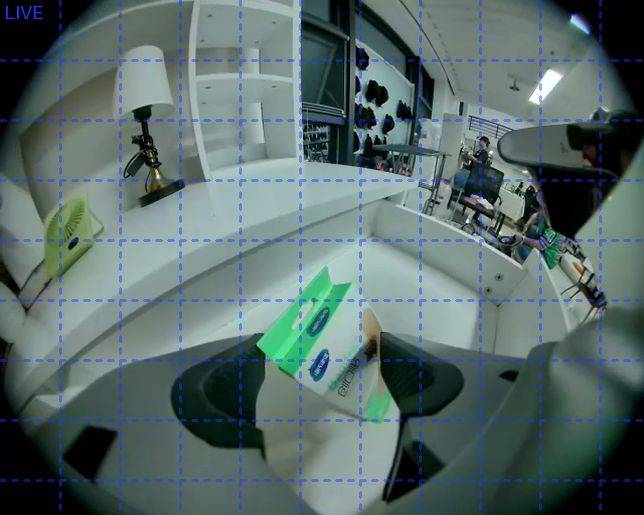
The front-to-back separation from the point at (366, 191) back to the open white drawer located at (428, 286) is 6.0 cm.
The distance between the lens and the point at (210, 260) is 8.9 cm.
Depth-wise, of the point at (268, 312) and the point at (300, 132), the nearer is the point at (268, 312).
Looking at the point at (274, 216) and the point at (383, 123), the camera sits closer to the point at (274, 216).
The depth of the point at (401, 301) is 20.4 cm.
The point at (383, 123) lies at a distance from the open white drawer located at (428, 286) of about 215.7 cm.
